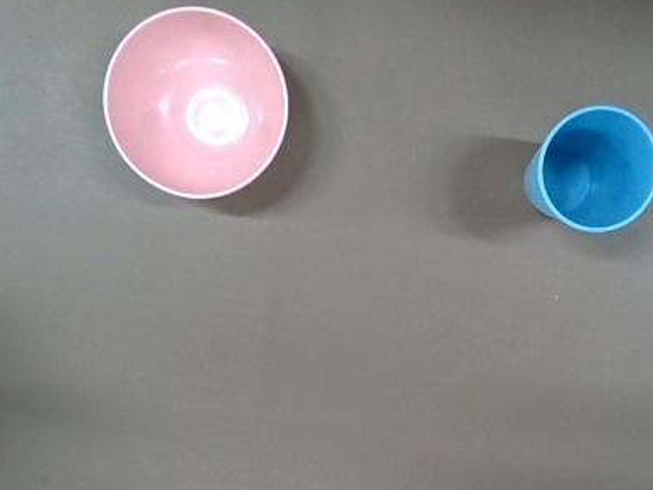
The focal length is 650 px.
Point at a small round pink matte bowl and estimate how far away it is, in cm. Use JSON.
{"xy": [196, 95], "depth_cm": 51.5}
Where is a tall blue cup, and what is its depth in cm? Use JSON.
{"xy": [596, 167], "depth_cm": 52.4}
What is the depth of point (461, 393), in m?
0.569
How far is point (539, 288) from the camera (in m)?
0.557
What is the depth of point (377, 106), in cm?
53.0
